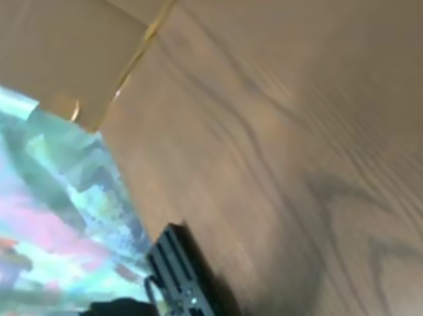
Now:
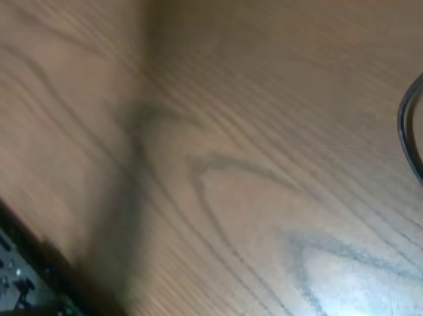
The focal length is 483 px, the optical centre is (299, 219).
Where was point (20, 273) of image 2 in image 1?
[194, 302]
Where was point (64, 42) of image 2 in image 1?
[278, 112]
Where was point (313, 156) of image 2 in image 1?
out of view
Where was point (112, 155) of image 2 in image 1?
[299, 218]
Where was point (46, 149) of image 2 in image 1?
[241, 198]
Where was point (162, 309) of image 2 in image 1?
out of view
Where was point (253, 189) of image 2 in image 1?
out of view
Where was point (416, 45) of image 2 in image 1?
out of view
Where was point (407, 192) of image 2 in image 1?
out of view
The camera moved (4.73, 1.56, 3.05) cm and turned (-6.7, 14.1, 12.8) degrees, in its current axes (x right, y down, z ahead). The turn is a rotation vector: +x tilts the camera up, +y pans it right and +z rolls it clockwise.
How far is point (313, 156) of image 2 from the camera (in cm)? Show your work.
Match in image 1: out of view, so can't triangulate
Depth ≈ 34.9 cm
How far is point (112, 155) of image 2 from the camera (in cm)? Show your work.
Match in image 1: (299, 218)
Lens distortion: small
Corrected for the turn = (299, 218) rotated by (6.7, -14.1, -12.8) degrees = (171, 174)
Parallax in x = 171 - 112 = 59 px
Pixels from centre = 171 - 299 = -128 px
Depth = (focal length × move right - pixels from centre × move ahead) / parallax = (483 × 4.73 - (-128) × 3.05) / 59 = (2284.59 - (-390.4)) / 59 = 2674.99 / 59 = 45.3 cm
